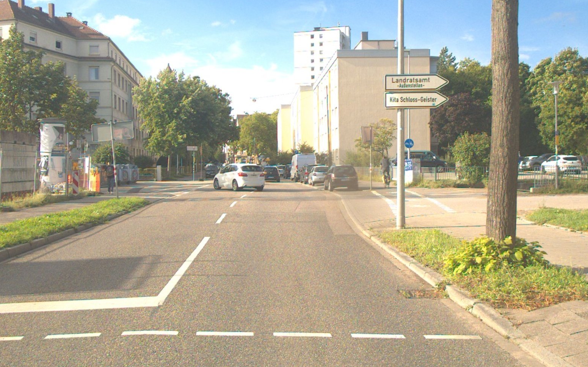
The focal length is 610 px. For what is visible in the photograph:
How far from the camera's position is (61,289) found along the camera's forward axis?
796 centimetres

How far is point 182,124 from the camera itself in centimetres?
6165

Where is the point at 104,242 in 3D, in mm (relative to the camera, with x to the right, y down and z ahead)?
(-4079, 1215, 13103)

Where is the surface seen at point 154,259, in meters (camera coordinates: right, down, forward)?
(-2.37, 1.23, 10.35)

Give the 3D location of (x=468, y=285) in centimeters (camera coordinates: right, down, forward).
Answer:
(210, 117, 743)

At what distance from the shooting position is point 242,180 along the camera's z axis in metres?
35.0

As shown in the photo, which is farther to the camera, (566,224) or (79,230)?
(79,230)

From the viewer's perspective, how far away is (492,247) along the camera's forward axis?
7.82m

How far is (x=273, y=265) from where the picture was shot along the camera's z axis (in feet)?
31.7

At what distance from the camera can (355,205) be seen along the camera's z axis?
69.4 feet

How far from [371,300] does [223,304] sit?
5.69 ft

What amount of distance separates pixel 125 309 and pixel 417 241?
20.3 feet

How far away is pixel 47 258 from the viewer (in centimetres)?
1101

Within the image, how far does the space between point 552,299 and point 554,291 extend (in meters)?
0.21

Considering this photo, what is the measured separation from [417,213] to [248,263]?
9.27m

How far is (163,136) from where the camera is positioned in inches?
2424

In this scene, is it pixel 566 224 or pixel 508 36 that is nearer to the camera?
pixel 508 36

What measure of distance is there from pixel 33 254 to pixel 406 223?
8322mm

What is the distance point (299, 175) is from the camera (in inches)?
2253

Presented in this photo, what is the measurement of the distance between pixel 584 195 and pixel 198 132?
4623cm

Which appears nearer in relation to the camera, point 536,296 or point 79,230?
point 536,296

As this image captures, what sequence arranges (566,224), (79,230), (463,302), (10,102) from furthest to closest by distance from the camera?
(10,102) > (79,230) > (566,224) > (463,302)

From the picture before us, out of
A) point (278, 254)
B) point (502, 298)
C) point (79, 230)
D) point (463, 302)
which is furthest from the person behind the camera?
point (79, 230)
